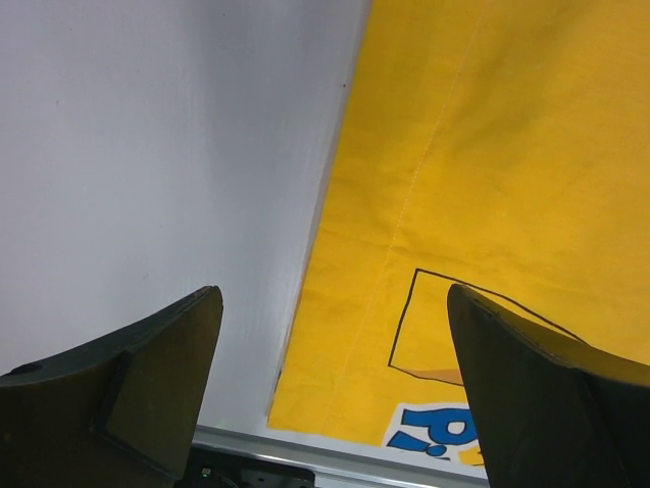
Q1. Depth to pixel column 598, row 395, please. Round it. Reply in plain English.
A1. I'd estimate 6 centimetres.

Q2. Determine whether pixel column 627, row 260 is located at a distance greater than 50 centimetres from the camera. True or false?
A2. False.

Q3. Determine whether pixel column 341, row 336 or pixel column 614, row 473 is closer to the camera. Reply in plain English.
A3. That would be pixel column 614, row 473.

